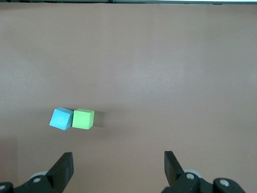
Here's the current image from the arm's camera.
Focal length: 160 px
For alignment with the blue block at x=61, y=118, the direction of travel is left.
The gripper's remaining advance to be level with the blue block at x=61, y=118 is 37.8 cm.
